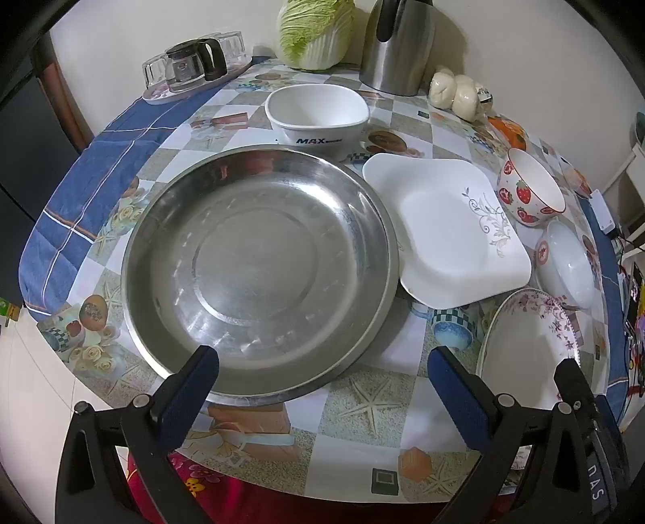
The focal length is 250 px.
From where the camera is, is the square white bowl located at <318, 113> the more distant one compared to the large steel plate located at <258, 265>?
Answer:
Yes
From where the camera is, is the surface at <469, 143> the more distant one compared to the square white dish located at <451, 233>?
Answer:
Yes
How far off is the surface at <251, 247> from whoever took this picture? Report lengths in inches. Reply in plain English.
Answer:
In camera coordinates, the surface at <251, 247> has a depth of 8.4 inches.
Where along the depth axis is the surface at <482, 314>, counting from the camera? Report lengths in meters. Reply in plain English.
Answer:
From the viewpoint of this photo, the surface at <482, 314> is 0.201 meters away.
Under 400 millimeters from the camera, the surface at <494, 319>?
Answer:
Yes
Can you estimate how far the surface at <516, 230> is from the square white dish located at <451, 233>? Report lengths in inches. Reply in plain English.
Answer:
The straight-line distance between the square white dish located at <451, 233> and the surface at <516, 230> is 5.0 inches.
